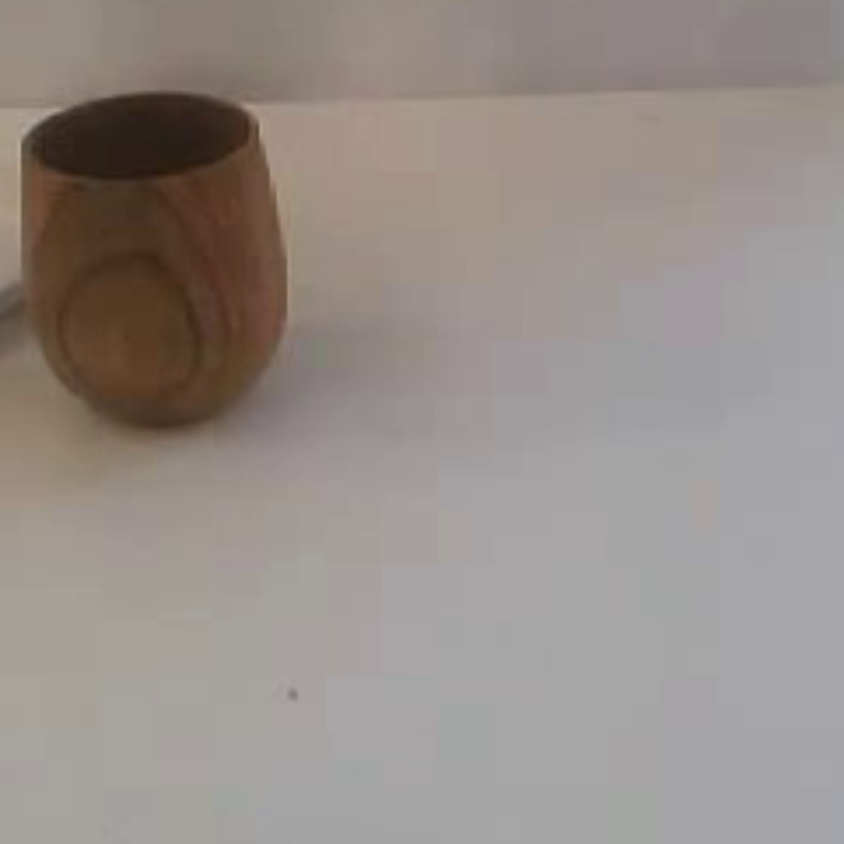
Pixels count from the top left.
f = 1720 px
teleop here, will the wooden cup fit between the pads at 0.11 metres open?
yes
